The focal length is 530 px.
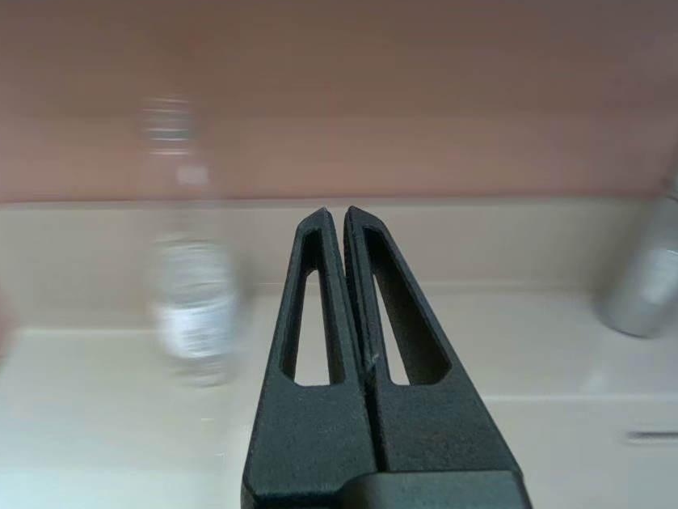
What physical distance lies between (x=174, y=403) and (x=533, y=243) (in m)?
0.34

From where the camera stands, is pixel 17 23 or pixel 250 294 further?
pixel 250 294

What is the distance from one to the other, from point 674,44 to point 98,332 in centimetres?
53.8

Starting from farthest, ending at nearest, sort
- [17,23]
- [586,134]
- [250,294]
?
1. [250,294]
2. [586,134]
3. [17,23]

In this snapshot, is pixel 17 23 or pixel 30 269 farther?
pixel 30 269

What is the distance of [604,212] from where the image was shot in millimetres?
443

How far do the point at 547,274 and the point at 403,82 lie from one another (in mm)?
215

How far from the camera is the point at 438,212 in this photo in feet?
1.45

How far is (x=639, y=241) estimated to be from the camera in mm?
421

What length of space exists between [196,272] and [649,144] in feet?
1.20

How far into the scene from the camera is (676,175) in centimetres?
37.3

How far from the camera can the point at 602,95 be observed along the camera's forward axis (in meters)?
0.40

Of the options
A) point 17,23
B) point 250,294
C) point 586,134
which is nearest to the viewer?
point 17,23

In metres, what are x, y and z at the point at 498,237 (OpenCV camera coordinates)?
(0.133, -0.014, 0.456)

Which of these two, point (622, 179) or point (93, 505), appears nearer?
point (93, 505)

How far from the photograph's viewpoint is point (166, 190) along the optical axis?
1.235 feet

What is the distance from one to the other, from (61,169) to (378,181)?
268mm

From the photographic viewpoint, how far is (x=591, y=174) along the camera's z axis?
439 millimetres

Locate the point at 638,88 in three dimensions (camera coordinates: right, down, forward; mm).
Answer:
(216, -120, 398)

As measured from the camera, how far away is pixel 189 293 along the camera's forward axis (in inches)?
16.48

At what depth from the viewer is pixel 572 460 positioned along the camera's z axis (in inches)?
15.93

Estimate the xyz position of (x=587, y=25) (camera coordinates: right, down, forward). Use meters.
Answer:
(0.168, -0.156, 0.371)

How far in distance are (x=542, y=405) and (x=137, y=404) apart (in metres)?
0.33
